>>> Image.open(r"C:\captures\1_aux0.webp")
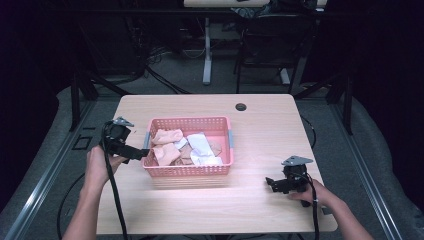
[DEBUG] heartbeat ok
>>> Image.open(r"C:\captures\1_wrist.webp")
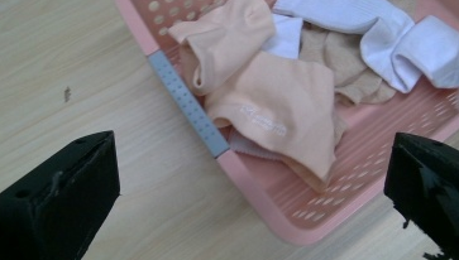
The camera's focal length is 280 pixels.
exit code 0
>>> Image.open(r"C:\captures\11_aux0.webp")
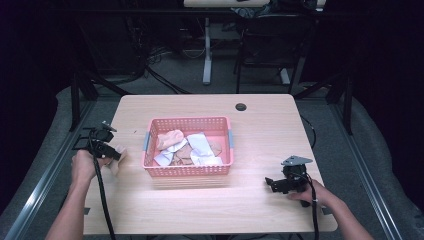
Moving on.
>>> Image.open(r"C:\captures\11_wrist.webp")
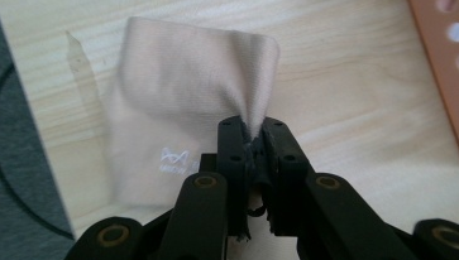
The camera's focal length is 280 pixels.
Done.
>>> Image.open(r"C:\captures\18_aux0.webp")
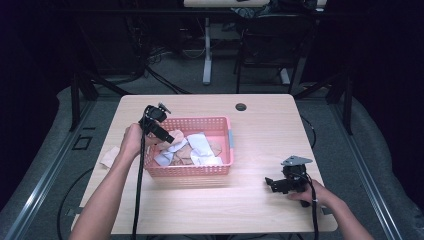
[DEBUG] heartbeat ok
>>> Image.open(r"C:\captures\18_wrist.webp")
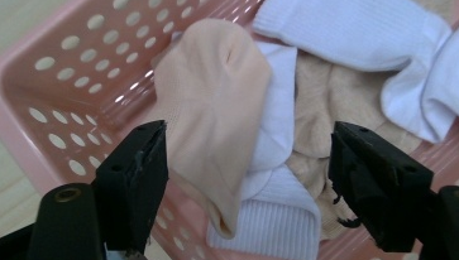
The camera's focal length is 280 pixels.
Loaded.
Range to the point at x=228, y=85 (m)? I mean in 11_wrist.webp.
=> The point at x=228, y=85 appears at a camera distance of 0.112 m.
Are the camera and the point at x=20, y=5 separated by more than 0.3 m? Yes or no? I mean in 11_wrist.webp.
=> no
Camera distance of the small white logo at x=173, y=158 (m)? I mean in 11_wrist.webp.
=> Relative to the camera, the small white logo at x=173, y=158 sits at a depth of 0.124 m.
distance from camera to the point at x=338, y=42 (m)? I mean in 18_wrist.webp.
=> The range from the camera to the point at x=338, y=42 is 0.174 m.
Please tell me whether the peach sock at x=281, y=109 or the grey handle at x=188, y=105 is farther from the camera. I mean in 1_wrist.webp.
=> Of the two, the peach sock at x=281, y=109 and the grey handle at x=188, y=105, the farther is the peach sock.
